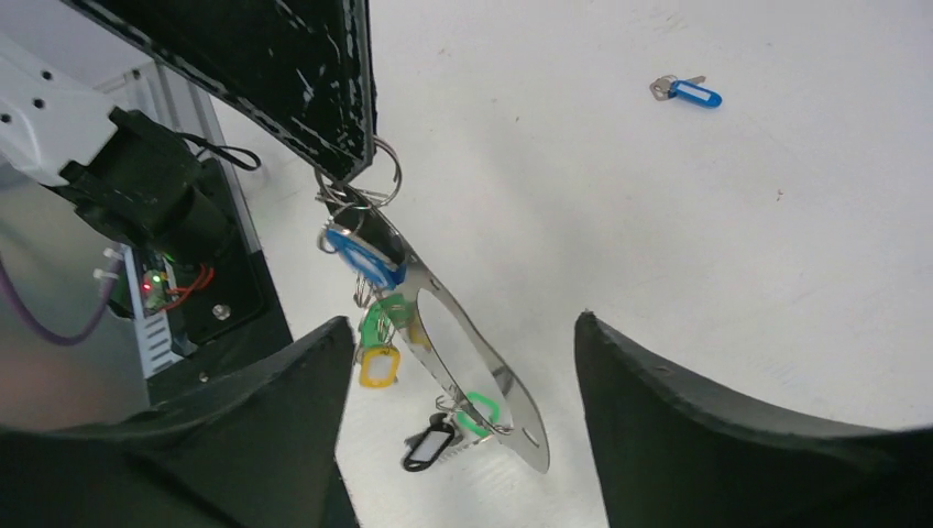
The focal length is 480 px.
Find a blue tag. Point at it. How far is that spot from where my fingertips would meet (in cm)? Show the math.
Where the fingertips would meet: at (463, 325), depth ≈ 14.9 cm
Blue tag: at (684, 90), depth ≈ 44.2 cm
Ahead = object depth − fingertip depth = 44.2 − 14.9 = 29.3 cm
Right of the fingertips ≈ 20.5 cm
Down from the fingertips ≈ -18.4 cm
Total distance = √(ahead² + right² + down²) = √(29.3² + 20.5² + (-18.4)²) = 40.2 cm
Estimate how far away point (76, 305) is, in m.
0.441
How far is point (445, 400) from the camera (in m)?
0.351
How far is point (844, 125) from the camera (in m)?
0.410
